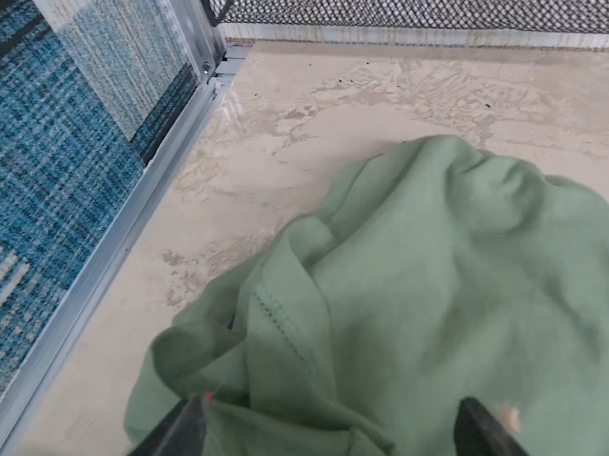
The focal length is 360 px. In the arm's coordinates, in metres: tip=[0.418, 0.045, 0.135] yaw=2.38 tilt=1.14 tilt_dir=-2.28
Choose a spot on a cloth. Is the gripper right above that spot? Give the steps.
Cloth: pixel (475, 302)
Where the gripper would land: (336, 444)
Gap right in the picture ≈ 0.060 m
Gap up in the picture ≈ 0.050 m
Picture right, in the arm's axes = (cos(yaw), sin(yaw)) = (cos(2.38), sin(2.38)) = (-0.724, 0.690)
Picture up, in the arm's axes = (-sin(yaw), cos(yaw)) = (-0.690, -0.724)
Move = gap right · picture right + gap up · picture up = 0.060 · (-0.724, 0.690) + 0.050 · (-0.690, -0.724) = (-0.078, 0.005) m
New position = tip + move = (0.418, 0.045) + (-0.078, 0.005) = (0.340, 0.050) m
Distance to move = √((-0.078)² + 0.005²) = 0.078 m
Lined up (within 0.02 m)? 0.078 ≥ 0.02, so no
